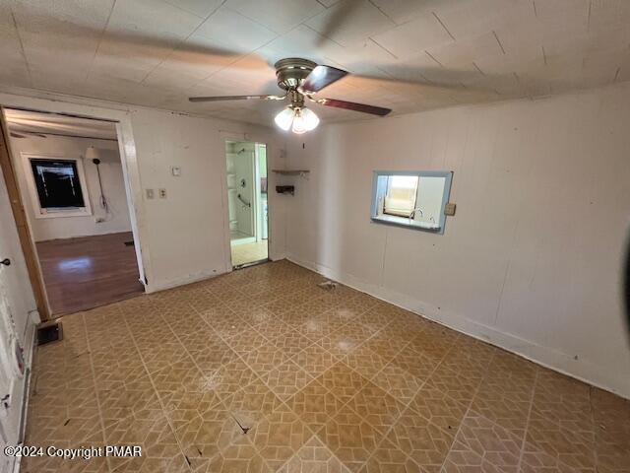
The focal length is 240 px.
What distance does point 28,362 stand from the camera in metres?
1.85

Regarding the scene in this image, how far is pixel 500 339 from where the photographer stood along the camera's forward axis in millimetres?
2225

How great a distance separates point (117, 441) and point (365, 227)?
282 cm

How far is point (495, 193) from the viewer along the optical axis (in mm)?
2141

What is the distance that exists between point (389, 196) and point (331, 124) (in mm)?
1258

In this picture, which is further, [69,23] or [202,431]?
[202,431]

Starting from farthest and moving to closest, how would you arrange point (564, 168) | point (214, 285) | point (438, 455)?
point (214, 285), point (564, 168), point (438, 455)

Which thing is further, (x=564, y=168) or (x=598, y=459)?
(x=564, y=168)

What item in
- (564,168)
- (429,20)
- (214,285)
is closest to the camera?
(429,20)

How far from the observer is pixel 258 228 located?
554 cm

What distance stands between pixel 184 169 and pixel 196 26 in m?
2.30

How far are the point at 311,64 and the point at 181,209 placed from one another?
8.36 ft

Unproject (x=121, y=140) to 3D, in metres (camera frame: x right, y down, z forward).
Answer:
(-2.14, -1.06, 2.68)

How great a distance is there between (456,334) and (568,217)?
1.36 meters

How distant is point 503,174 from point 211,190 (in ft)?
11.0

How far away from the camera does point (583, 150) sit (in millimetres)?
1744

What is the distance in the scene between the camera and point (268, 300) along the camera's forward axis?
294 cm

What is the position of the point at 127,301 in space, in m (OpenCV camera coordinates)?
(-2.20, 0.75, 2.83)

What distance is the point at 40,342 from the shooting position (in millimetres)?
2135

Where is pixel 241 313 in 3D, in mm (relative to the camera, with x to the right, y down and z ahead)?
(-798, 841, 2635)

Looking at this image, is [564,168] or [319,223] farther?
[319,223]

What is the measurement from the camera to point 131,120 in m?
2.66

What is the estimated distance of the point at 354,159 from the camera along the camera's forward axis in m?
3.10
